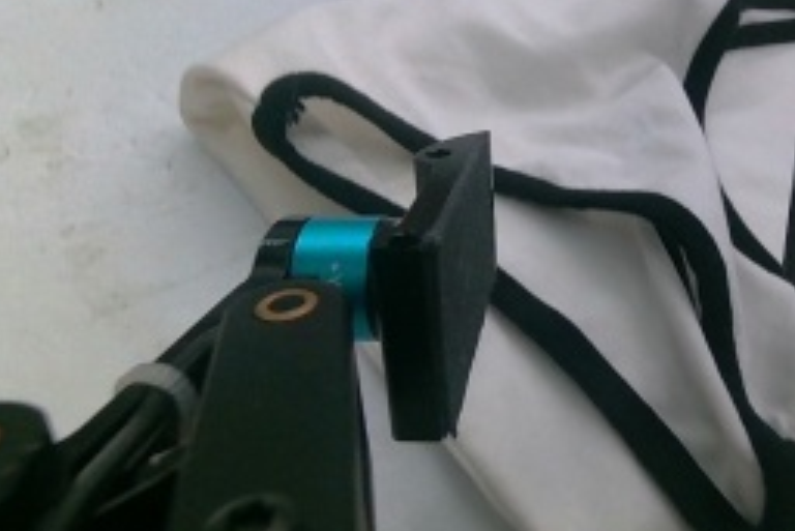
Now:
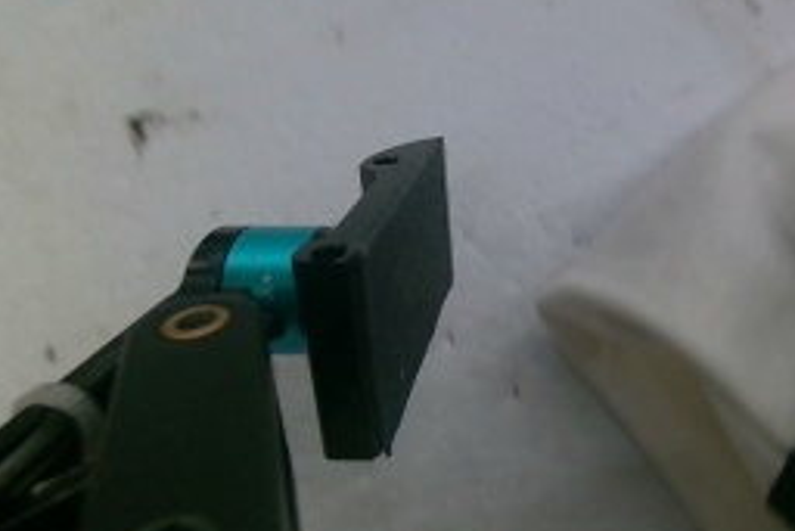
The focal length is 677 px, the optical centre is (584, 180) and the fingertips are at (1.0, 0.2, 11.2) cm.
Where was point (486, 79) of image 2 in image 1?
[196, 28]
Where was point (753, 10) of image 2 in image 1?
out of view
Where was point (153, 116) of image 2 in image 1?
out of view
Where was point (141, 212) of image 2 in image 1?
out of view
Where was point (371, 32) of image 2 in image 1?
[122, 5]
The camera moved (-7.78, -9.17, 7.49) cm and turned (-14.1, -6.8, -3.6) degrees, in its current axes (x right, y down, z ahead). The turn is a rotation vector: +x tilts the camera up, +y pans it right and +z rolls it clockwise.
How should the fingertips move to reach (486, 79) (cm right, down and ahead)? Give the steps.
Same point in image 1: (196, 28)
Lens distortion: small
With the camera's turn undone = (196, 28) rotated by (14.1, 6.8, 3.6) degrees = (282, -169)
Shift in y = -169 - 79 = -248 px
Pixels from centre = -169 - 180 = -349 px
Depth = (focal length * move down - pixels from centre * move ahead) / shift = (677 * (-9.17) - (-349) * 7.49) / (-248) = (-6208.09 - (-2614.01)) / (-248) = -3594.08 / (-248) = 14.5 cm
Right of the camera = (x - centre x) * depth / focal length = (486 - 584) * 14.5 / 677 = -2.1 cm
Down from the camera = (y - centre y) * depth / focal length = (79 - 180) * 14.5 / 677 = -2.2 cm
From the fingertips = (right, down, depth) - fingertips = (-2.1, -2.2, 14.5) - (1.0, 0.2, 11.2) = (-3.1, -2.4, 3.3) cm
Between the fingers? no
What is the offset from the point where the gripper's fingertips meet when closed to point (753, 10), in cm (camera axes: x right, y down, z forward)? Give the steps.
Same point in image 1: out of view, so can't triangulate
Estimated depth: about 15.8 cm
Right of the camera = (x - centre x) * depth / focal length = (753 - 584) * 15.8 / 677 = 3.9 cm
Down from the camera = (y - centre y) * depth / focal length = (10 - 180) * 15.8 / 677 = -4.0 cm
From the fingertips = (right, down, depth) - fingertips = (3.9, -4.0, 15.8) - (1.0, 0.2, 11.2) = (2.9, -4.2, 4.6) cm
Between the fingers? no
